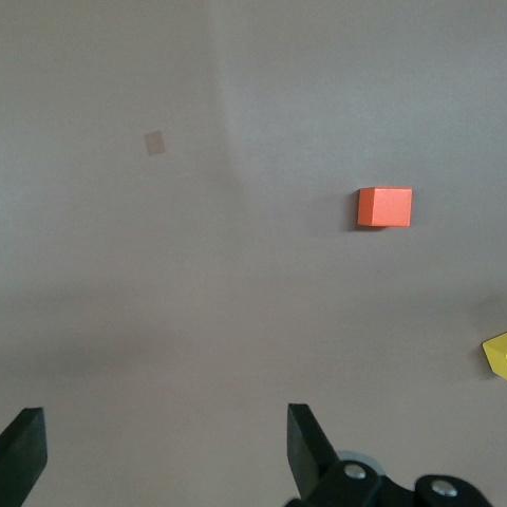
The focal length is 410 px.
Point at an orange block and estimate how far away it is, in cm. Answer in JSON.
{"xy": [385, 206], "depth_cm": 51.2}
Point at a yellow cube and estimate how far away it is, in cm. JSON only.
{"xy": [506, 351], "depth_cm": 54.8}
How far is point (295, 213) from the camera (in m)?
0.559
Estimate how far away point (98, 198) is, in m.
0.556
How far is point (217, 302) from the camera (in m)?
0.575
